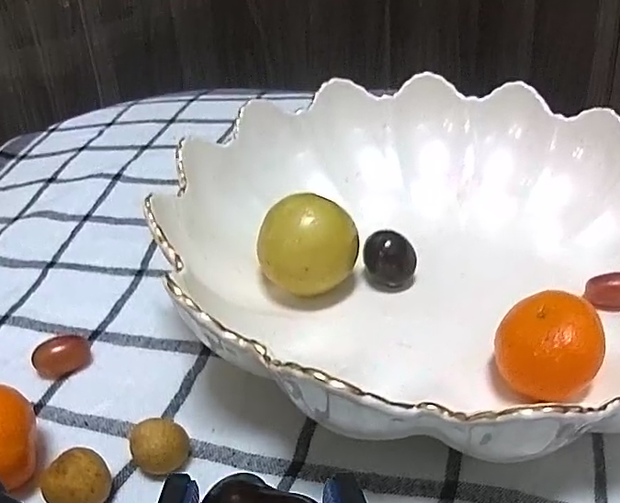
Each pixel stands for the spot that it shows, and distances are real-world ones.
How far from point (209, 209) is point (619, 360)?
0.207 meters

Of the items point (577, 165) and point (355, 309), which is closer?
point (355, 309)

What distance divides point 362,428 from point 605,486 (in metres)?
0.107

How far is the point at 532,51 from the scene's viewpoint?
24.28 inches

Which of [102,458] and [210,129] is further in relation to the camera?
[210,129]

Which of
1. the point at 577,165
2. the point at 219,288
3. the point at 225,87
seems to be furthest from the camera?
the point at 225,87

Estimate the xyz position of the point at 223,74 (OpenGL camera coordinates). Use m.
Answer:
(-0.110, 0.237, -0.722)

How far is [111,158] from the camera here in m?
0.432

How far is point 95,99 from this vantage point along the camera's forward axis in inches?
25.22

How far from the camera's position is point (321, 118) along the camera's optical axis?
0.353 m

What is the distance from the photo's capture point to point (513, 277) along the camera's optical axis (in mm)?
284

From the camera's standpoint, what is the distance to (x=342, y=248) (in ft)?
0.839

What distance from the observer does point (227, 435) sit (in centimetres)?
21.7

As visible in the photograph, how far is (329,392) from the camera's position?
149 millimetres

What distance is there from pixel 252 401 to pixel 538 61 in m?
0.568

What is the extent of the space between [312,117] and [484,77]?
0.443 m

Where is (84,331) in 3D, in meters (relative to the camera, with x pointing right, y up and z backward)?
(-0.115, -0.039, -0.272)

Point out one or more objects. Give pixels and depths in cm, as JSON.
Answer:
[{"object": "white scalloped bowl", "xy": [473, 440], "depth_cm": 15.4}, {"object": "red grape tomato", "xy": [613, 291], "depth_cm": 25.0}, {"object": "yellow-green fruit", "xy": [308, 242], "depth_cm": 25.2}, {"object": "dark grape", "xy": [388, 259], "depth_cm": 26.9}]
